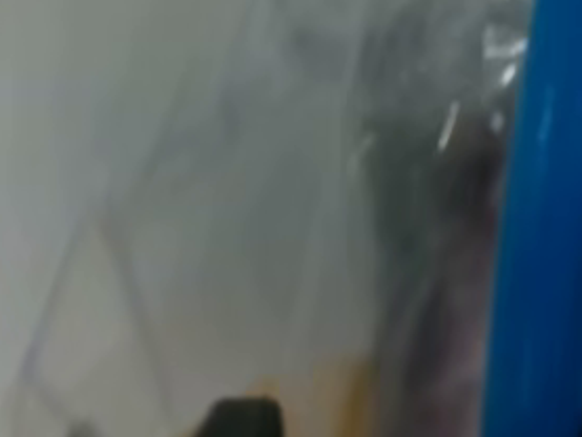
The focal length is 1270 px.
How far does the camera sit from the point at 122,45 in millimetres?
352

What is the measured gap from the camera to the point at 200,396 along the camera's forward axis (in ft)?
0.993

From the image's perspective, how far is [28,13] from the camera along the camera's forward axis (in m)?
0.376

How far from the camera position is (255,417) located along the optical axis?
11.8 cm

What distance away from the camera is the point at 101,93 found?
35.3 centimetres
